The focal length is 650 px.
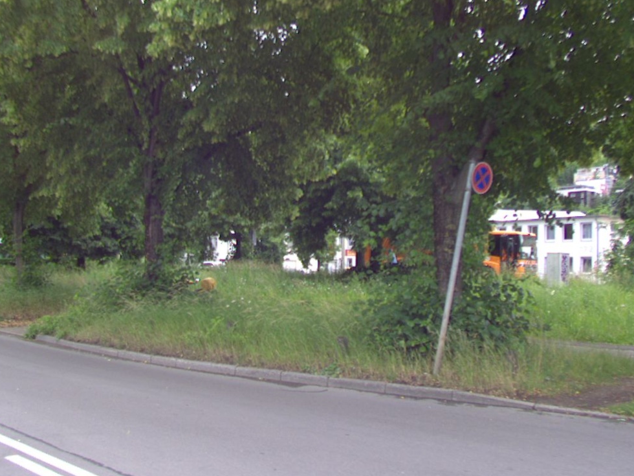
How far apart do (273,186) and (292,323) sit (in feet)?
23.7

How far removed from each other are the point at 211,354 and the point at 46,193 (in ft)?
35.8

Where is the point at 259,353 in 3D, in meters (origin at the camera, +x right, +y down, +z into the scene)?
(-0.95, 1.83, 10.44)

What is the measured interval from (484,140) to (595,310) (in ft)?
28.4

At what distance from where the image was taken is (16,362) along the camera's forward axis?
11.4m

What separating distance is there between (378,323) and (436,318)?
974 millimetres

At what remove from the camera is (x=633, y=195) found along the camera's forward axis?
78.8 feet

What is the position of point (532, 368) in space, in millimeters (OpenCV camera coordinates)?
(2802, 1674, 8783)

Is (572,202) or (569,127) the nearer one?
(572,202)

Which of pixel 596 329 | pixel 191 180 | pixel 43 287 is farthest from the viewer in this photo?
pixel 43 287

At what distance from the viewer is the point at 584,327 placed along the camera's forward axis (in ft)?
50.3

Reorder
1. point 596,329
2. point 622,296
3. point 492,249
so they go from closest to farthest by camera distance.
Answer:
point 492,249
point 596,329
point 622,296

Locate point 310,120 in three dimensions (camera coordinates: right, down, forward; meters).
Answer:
(-0.18, -2.47, 14.15)

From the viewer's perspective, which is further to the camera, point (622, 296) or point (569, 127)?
point (622, 296)

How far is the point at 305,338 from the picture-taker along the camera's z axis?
10.1m

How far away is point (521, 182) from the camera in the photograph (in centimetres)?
1036

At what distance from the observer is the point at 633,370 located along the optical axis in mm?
10251

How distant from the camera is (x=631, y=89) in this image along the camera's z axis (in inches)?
434

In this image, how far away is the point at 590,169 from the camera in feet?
48.8

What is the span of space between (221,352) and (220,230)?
26.1 metres

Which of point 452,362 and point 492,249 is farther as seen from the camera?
point 492,249

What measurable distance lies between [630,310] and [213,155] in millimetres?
11651

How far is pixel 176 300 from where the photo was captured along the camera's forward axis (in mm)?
14134
